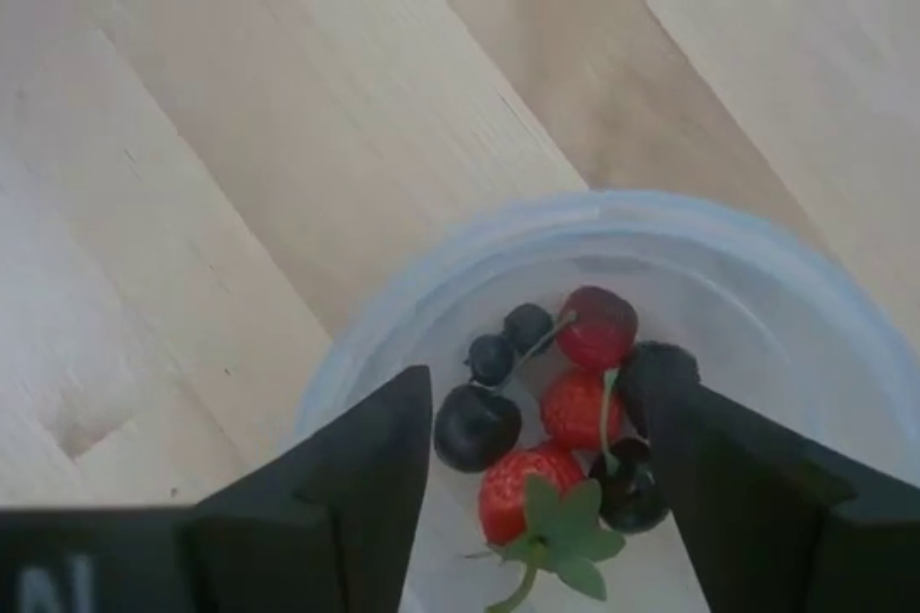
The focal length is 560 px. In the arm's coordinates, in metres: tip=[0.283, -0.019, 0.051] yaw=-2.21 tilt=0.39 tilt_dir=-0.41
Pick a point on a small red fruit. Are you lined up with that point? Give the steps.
Small red fruit: pixel (571, 406)
Going straight down, the gripper lands at: (549, 372)
Offset right in the image ≈ 0.006 m
Offset up in the image ≈ -0.008 m
Image right, in the arm's axes = (cos(yaw), sin(yaw)) = (cos(-2.21), sin(-2.21)) = (-0.597, -0.803)
Image up, in the arm's axes = (-sin(yaw), cos(yaw)) = (0.803, -0.597)
Move = offset right × image right + offset up × image up = 0.006 × (-0.597, -0.803) + (-0.008) × (0.803, -0.597) = (-0.010, 0.000) m
Goal = tip + move = (0.283, -0.019) + (-0.010, 0.000) = (0.273, -0.019) m
Length of the move = √((-0.010)² + 0.000²) = 0.010 m
Lined up (within 0.02 m)? 0.010 < 0.02, so yes
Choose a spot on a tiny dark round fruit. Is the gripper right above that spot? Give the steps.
Tiny dark round fruit: pixel (476, 426)
Going straight down, the gripper lands at: (549, 372)
Offset right in the image ≈ -0.019 m
Offset up in the image ≈ -0.013 m
Image right, in the arm's axes = (cos(yaw), sin(yaw)) = (cos(-2.21), sin(-2.21)) = (-0.597, -0.803)
Image up, in the arm's axes = (-sin(yaw), cos(yaw)) = (0.803, -0.597)
Move = offset right × image right + offset up × image up = -0.019 × (-0.597, -0.803) + (-0.013) × (0.803, -0.597) = (0.001, 0.023) m
Goal = tip + move = (0.283, -0.019) + (0.001, 0.023) = (0.284, 0.004) m
Length of the move = √(0.001² + 0.023²) = 0.023 m
Lined up (within 0.02 m)? 0.023 ≥ 0.02, so no
